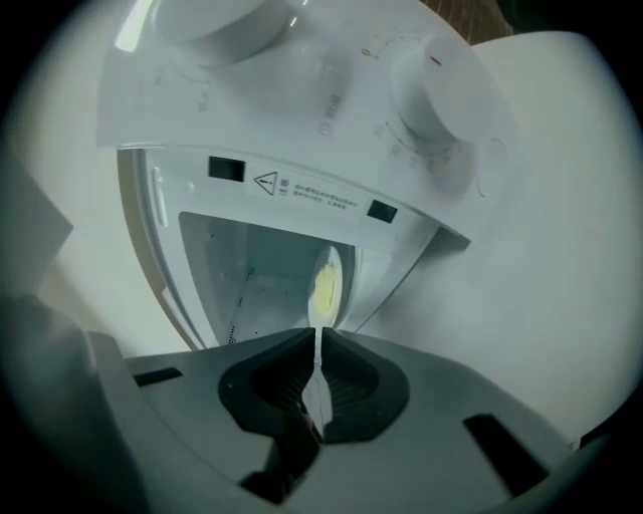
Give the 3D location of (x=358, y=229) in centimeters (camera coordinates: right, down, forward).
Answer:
(2.8, -1.9, 10.9)

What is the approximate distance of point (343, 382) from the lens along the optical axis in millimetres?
77

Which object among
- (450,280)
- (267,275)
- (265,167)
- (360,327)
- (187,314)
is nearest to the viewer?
(265,167)

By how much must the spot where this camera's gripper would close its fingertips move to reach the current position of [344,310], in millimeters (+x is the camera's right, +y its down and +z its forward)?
(40, 25, 97)

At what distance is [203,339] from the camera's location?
0.189 metres

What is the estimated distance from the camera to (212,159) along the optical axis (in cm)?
6.3

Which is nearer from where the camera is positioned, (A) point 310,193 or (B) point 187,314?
(A) point 310,193

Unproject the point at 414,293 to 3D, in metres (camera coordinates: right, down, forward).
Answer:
(0.104, 0.043, 0.150)

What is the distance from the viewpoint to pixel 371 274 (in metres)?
0.164

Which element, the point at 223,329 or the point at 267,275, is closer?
the point at 223,329

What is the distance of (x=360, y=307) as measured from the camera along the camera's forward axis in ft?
0.616

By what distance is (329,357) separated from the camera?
9.0 centimetres

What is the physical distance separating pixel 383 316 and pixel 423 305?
0.066 metres

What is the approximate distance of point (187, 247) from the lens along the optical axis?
3.99 inches

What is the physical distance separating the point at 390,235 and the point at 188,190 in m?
0.146

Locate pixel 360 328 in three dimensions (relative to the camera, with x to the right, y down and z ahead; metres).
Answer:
(0.065, 0.121, 0.230)

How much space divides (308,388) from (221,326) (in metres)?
0.206

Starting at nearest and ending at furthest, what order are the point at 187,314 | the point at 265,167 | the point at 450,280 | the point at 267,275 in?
the point at 265,167, the point at 450,280, the point at 187,314, the point at 267,275

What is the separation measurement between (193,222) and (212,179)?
5.9cm

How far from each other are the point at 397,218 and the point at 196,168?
13.6cm

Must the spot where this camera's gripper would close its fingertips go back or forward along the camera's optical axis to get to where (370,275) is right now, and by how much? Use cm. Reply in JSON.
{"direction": "forward", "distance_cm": 6.0}

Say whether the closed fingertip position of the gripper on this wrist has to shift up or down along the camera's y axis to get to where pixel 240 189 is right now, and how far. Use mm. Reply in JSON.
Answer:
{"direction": "up", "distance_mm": 91}

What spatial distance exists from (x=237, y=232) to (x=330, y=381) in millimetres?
309

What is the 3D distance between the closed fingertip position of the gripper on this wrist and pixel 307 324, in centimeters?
26.5

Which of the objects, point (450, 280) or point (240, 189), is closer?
point (240, 189)

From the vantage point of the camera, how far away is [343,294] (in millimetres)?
209

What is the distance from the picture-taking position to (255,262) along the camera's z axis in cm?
42.9
